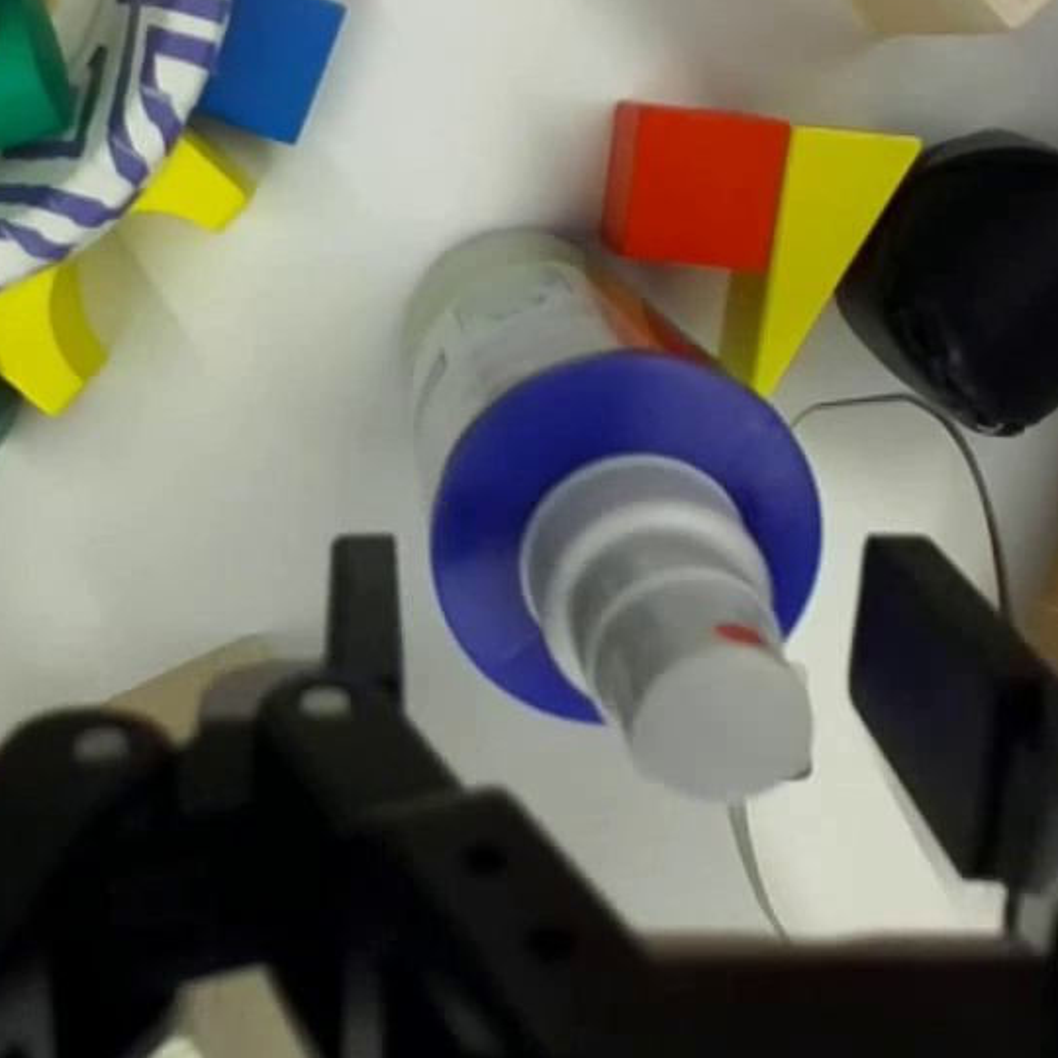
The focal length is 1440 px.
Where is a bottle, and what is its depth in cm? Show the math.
Location: (616, 477)
Edge pixels: (429, 537), (815, 494)
Apparent size = sqrt((815 - 429)**2 + (537 - 494)**2) = 388 px
Physical size ~ 5.7 cm
Depth = focal length * physical size / apparent size = 1440 * 5.7 / 388 = 21.2 cm
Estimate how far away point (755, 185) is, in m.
0.28
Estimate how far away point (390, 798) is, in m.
0.11
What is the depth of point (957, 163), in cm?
27.6
